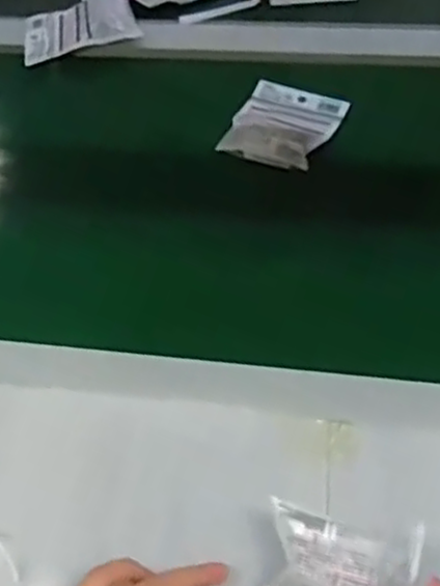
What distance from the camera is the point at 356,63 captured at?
83.3cm

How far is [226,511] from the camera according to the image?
501mm

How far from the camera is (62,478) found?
51.6cm

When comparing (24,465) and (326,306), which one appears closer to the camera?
(24,465)

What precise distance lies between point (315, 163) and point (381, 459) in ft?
1.436

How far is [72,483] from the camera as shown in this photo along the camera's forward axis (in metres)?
0.515

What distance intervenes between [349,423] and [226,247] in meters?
0.190

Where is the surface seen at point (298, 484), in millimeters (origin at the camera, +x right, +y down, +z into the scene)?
(51, 127, 510)

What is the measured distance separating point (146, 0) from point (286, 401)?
54.2 cm

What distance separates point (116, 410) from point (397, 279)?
254 mm

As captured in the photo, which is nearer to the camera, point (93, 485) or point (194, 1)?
point (93, 485)

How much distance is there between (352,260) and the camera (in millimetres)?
642

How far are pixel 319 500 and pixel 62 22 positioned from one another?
24.50 inches

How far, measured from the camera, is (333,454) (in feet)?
1.713

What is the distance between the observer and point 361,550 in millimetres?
448

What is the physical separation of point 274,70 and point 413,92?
0.489 ft

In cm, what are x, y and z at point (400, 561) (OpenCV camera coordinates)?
(10.5, 15.8, 45.7)

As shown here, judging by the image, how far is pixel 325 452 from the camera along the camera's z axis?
524 millimetres

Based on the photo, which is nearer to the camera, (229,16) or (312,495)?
(312,495)

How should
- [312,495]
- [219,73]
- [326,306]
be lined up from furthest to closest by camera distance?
[219,73]
[326,306]
[312,495]

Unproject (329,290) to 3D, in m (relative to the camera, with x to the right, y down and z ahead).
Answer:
(0.091, -0.002, 0.647)

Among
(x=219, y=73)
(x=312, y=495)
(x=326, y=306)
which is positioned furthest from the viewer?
(x=219, y=73)

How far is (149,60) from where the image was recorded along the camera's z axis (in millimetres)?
852
